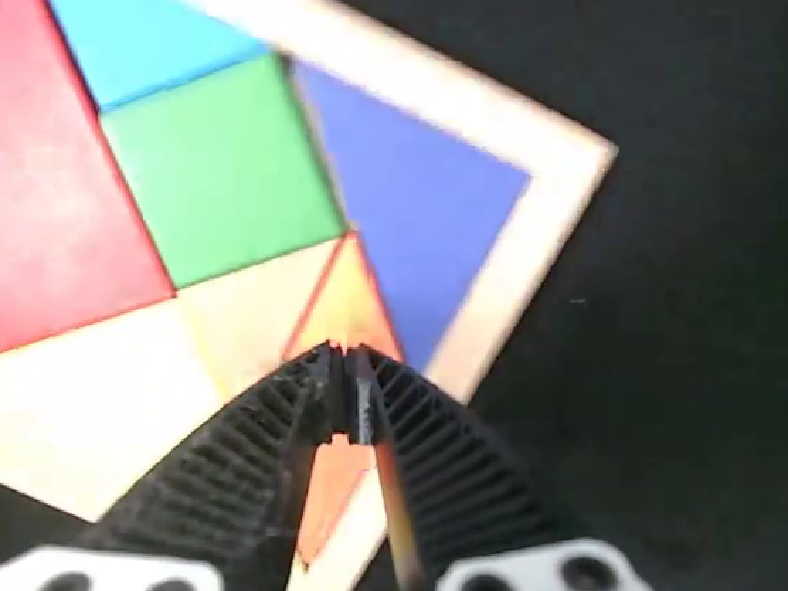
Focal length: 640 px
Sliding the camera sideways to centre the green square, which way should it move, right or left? left
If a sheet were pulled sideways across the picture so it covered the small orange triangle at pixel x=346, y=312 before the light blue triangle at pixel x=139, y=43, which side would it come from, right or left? right
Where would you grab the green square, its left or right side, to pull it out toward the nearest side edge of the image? left
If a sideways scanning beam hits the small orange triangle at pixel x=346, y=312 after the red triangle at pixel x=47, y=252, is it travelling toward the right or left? right
